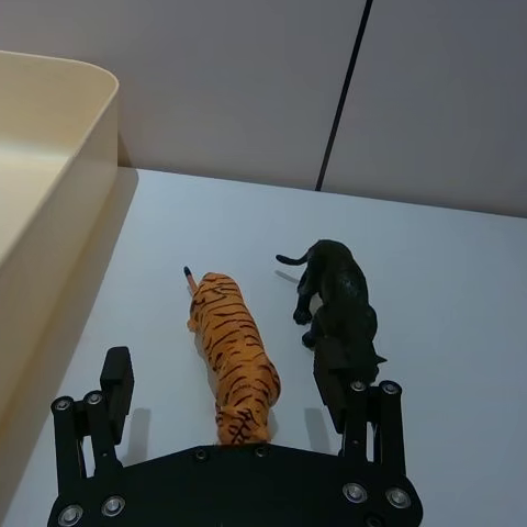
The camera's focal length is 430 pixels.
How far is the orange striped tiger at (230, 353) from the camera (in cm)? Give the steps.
Physical size ≈ 2.6 cm
Edge pixels: (206, 360), (264, 344)
Apparent size = √((264 - 206)² + (360 - 344)²) = 60 px
Distance = focal length × physical size / apparent size = 430 × 2.6 / 60 = 18.6 cm
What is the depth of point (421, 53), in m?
0.309
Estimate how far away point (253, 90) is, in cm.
33.6
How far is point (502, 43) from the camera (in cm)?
30.1
